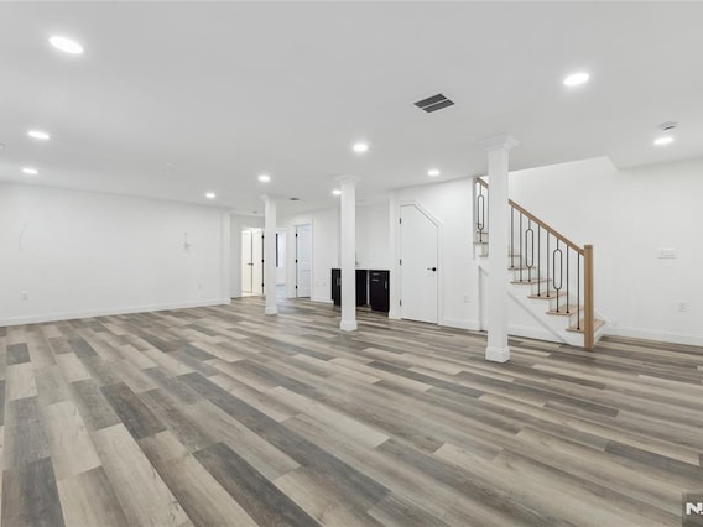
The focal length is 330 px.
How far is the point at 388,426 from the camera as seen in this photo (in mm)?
2302

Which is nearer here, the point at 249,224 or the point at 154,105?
the point at 154,105

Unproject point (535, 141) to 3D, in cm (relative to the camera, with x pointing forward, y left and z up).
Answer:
(379, -219, 145)

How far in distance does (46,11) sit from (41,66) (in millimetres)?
744

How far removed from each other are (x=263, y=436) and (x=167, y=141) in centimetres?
351

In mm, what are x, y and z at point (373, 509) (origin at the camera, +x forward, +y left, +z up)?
(1535, -105, -1154)

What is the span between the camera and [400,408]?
256 cm

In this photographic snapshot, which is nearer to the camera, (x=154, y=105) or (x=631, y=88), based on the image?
(x=631, y=88)

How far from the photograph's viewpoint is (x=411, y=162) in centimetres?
469

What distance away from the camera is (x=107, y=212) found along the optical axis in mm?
7143

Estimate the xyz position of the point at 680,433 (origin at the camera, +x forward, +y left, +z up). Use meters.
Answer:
(2.11, -2.22, -1.15)

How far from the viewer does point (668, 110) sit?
293 centimetres

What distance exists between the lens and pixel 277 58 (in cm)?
228

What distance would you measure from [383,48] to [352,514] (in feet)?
8.69

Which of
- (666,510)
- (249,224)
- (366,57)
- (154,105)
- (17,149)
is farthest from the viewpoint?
(249,224)

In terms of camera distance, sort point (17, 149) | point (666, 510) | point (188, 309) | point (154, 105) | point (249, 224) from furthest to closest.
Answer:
point (249, 224) → point (188, 309) → point (17, 149) → point (154, 105) → point (666, 510)

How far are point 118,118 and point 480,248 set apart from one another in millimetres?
4997

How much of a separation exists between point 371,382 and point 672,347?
425cm

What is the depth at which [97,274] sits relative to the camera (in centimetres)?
704

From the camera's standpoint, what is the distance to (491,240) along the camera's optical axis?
3.84m

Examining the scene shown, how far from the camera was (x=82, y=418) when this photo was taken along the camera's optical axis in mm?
2526

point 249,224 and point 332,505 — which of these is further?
point 249,224

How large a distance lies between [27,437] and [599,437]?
3.80 metres
